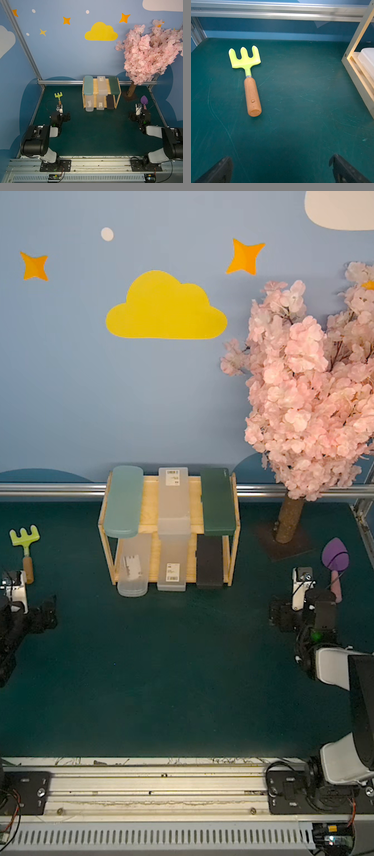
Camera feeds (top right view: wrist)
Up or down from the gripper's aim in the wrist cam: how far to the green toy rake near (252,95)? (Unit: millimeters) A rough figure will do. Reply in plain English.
Offset is 13mm up.
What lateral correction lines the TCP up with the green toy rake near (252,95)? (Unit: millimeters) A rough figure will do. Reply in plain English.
I'd say 51mm to the left.
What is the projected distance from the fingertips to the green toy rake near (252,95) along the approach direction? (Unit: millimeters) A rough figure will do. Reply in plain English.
Something like 94mm.
